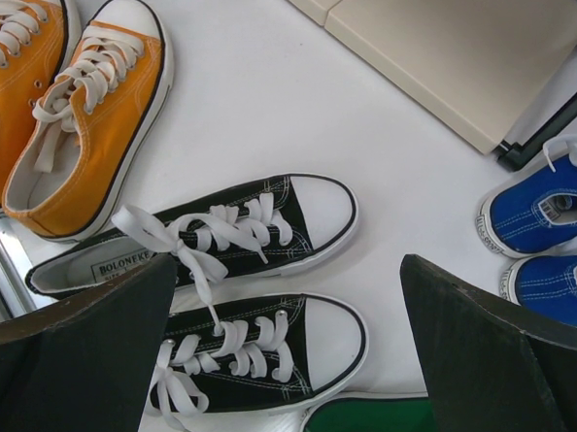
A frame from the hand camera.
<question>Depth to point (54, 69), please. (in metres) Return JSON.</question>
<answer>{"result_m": 0.346}</answer>
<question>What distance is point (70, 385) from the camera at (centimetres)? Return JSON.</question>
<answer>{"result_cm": 8.1}</answer>
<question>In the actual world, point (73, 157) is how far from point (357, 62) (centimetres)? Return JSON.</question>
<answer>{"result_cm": 30.2}</answer>
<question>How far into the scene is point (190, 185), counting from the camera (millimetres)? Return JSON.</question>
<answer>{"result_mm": 359}</answer>
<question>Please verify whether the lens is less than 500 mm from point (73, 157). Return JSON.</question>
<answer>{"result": true}</answer>
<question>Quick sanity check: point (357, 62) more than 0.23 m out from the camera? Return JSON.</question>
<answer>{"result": true}</answer>
